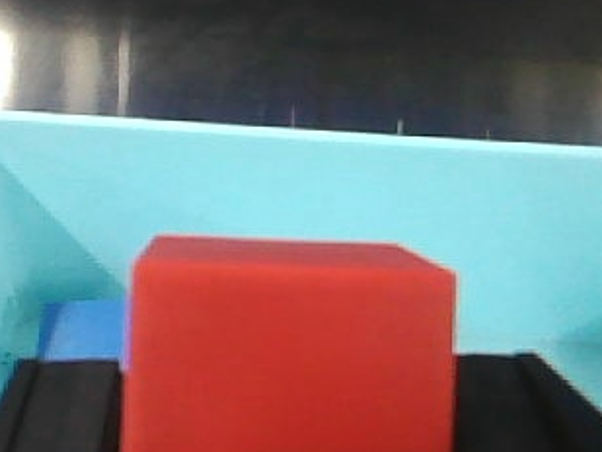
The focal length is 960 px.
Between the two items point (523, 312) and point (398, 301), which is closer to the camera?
point (398, 301)

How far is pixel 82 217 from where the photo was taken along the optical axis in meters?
0.353

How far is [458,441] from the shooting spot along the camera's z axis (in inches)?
4.51

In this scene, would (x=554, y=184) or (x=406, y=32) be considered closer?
(x=554, y=184)

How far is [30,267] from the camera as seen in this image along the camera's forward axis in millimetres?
372

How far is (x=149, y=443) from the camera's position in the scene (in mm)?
100

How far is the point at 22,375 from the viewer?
0.109 metres

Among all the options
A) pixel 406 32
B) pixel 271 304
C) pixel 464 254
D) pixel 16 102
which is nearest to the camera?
pixel 271 304

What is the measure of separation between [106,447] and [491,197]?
0.251 m

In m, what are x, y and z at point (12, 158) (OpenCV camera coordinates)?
(-0.100, -0.023, 0.332)

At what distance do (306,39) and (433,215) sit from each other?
0.200 metres

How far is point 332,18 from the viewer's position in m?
0.527

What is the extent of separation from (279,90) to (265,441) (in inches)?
15.56

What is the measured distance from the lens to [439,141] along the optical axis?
0.322 meters

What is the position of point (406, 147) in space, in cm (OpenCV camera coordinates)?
(3.5, -2.6, 32.1)

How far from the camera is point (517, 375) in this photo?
10.7 cm

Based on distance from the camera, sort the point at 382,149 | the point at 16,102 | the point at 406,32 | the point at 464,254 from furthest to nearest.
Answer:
the point at 406,32, the point at 16,102, the point at 464,254, the point at 382,149

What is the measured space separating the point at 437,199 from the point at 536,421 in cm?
24.1

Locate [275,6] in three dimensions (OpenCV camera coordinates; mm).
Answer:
(-14, -123, 532)

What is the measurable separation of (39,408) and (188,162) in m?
0.233

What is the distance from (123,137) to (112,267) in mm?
69

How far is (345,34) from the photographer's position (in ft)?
1.701

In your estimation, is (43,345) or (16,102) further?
(16,102)
